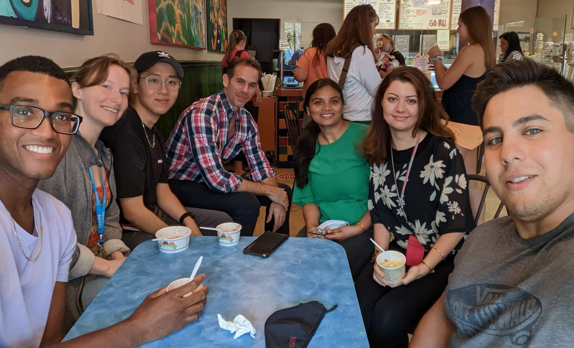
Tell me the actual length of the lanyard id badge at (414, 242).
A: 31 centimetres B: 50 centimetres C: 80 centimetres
B
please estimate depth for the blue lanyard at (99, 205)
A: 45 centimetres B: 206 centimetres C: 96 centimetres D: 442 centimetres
B
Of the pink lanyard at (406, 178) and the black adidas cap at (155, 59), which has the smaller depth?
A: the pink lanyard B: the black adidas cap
A
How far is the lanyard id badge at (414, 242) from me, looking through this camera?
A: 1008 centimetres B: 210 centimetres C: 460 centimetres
B
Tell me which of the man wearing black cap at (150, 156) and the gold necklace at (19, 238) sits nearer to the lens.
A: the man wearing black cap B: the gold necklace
B
